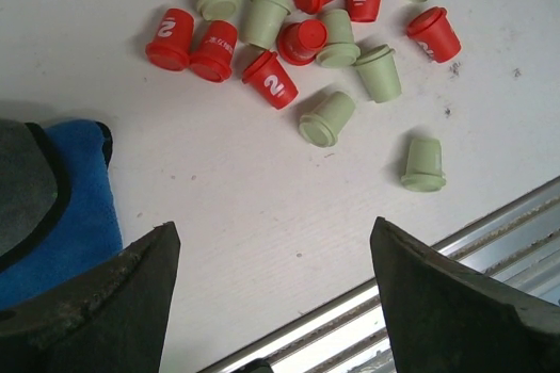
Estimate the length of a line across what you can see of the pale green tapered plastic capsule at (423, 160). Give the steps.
Real span: about 4.7 cm
Edge pixels: (423, 138), (423, 191)
Apparent span = 191 - 138 = 53 px
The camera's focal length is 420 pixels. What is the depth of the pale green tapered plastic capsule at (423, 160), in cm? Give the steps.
Depth = focal length * real span / apparent span = 420 * 4.7 / 53 = 37.2 cm
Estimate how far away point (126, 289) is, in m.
0.09
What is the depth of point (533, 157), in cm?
40.6
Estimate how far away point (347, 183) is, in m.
0.38
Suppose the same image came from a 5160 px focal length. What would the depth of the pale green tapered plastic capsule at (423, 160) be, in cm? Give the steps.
Depth = focal length * real span / apparent span = 5160 * 4.7 / 53 = 457.6 cm
